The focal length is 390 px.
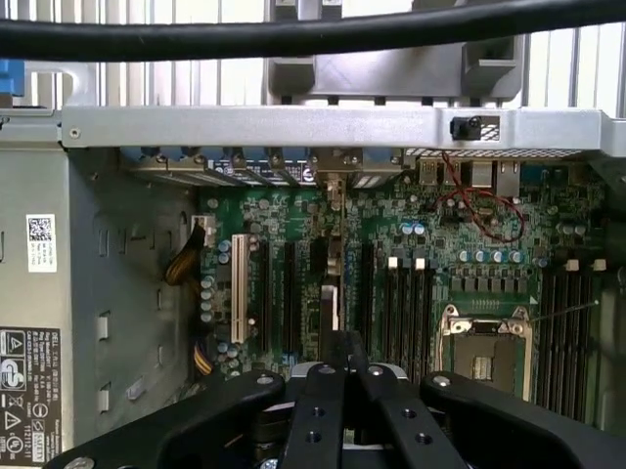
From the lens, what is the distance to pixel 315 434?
0.079 m

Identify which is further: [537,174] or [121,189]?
[537,174]

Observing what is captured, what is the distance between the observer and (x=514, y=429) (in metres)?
0.086

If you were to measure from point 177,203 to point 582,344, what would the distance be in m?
0.336

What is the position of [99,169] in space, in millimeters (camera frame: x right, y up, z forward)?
(-104, 34, 187)

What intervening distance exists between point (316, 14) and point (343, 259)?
199mm

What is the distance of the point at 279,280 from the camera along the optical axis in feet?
1.029

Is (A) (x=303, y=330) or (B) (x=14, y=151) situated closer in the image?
(B) (x=14, y=151)

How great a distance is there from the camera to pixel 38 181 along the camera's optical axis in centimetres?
16.5

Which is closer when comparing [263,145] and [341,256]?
[263,145]

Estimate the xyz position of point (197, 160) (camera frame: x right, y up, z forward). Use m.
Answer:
(-0.060, 0.041, 0.200)

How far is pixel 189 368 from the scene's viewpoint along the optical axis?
316 mm

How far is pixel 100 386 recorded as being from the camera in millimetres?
194

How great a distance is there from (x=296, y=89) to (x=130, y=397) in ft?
0.839

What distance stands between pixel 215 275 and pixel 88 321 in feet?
0.445

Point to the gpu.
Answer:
(329, 293)

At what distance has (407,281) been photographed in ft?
1.002

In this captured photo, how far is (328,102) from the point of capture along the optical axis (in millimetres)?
328
